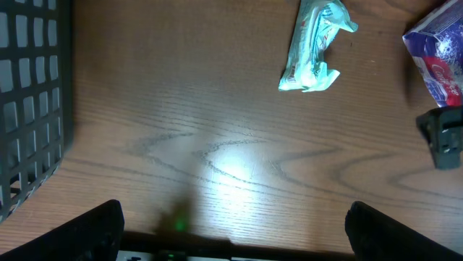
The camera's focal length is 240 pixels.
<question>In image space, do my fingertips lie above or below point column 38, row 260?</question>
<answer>In the camera image, the fingertips are above point column 38, row 260.</answer>
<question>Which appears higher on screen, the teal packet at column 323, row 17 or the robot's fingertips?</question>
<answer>The teal packet at column 323, row 17 is higher in the photo.</answer>
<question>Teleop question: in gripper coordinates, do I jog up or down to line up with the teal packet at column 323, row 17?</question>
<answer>For pointing at the teal packet at column 323, row 17, the required vertical shift in the gripper's frame is up.</answer>
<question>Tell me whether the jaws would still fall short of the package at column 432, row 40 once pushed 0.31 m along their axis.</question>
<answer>no</answer>
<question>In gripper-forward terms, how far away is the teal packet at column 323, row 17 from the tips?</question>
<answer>Along the tool axis, the teal packet at column 323, row 17 sits beyond the tool tip by 0.203 m.</answer>
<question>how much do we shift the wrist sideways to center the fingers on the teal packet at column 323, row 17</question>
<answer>The left/right displacement of the teal packet at column 323, row 17 relative to the tool tip is 0.095 m right.</answer>
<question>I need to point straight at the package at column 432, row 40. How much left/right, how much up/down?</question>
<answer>You point straight at the package at column 432, row 40 after moving 0.221 m right and 0.048 m up.</answer>
